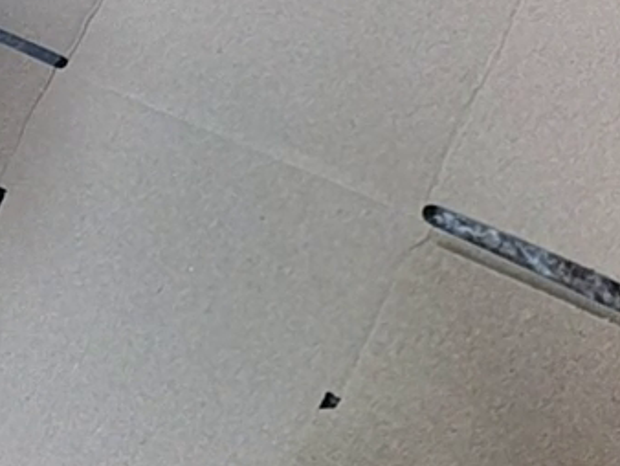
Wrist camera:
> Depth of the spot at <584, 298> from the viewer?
It's 9.8 centimetres away.
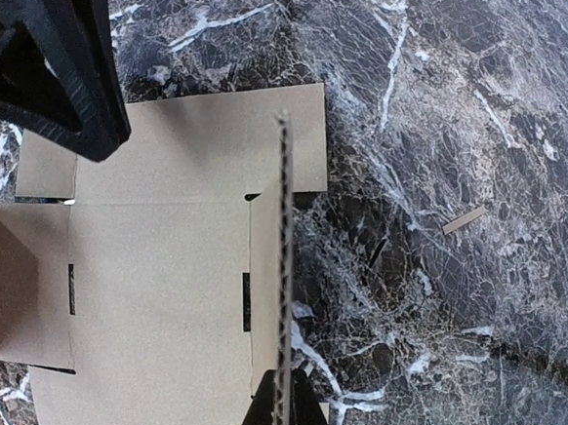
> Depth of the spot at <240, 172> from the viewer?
It's 17.2 centimetres away.
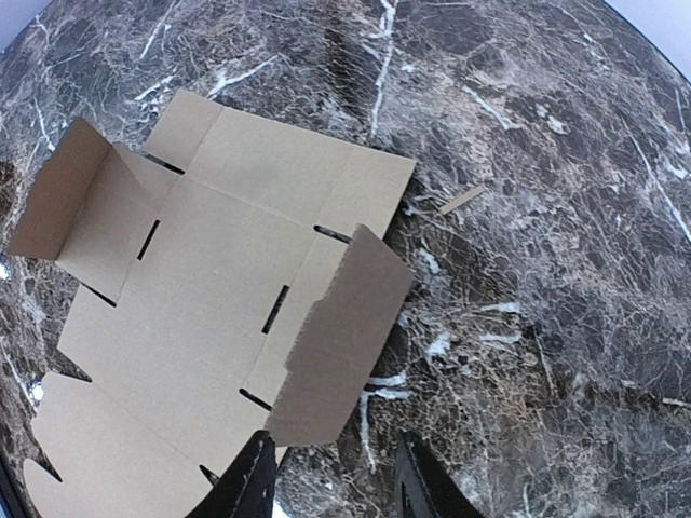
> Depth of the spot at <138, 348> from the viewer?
It's 21.5 centimetres away.
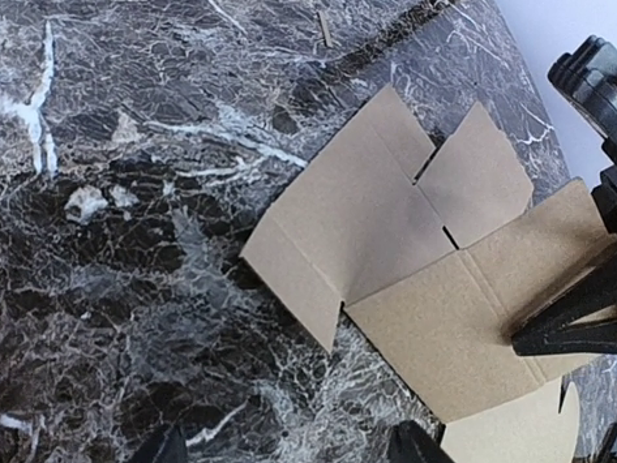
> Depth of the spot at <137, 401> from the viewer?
It's 14.2 centimetres away.
